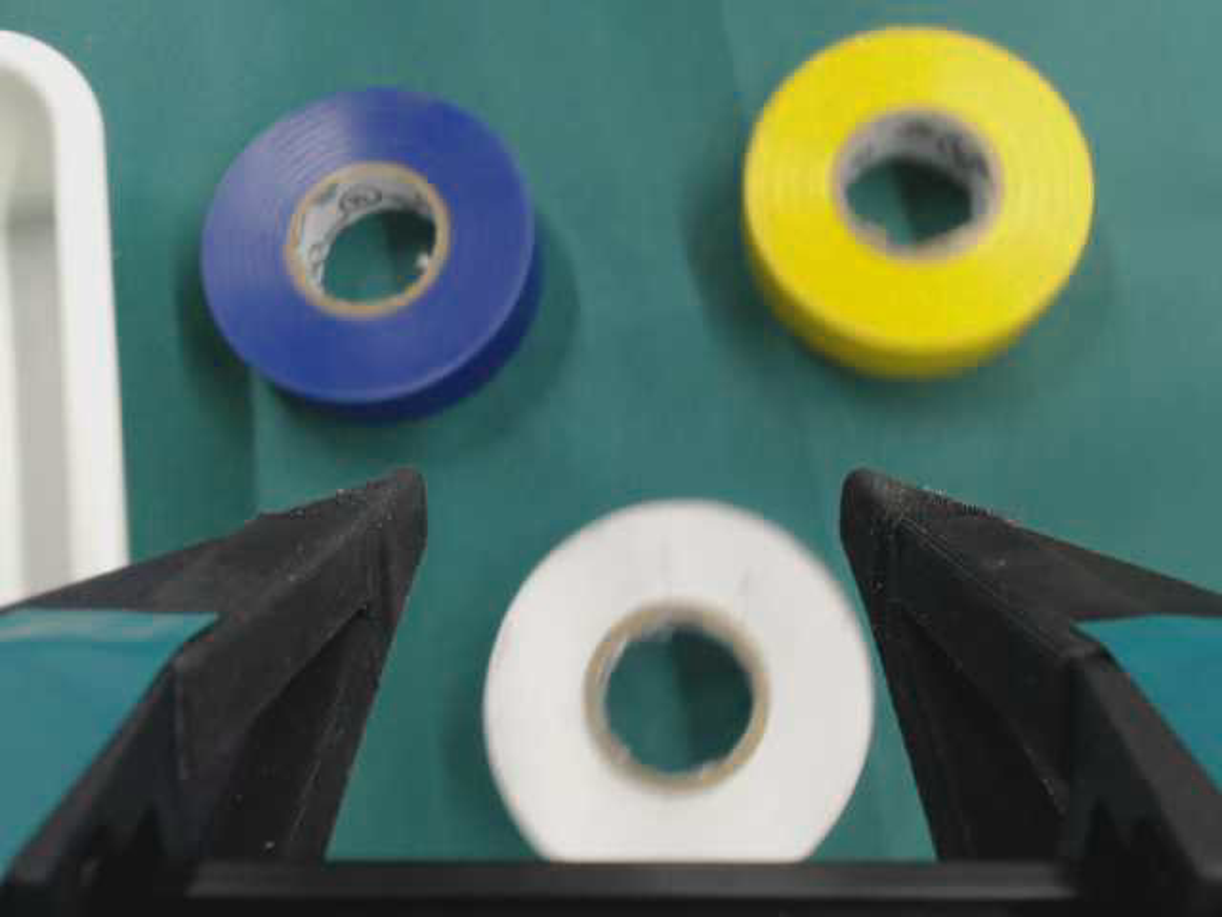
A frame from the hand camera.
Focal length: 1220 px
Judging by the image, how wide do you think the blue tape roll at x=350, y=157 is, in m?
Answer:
0.07 m
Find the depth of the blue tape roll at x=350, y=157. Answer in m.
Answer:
0.28 m
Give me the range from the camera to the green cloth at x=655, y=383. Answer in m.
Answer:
0.27 m
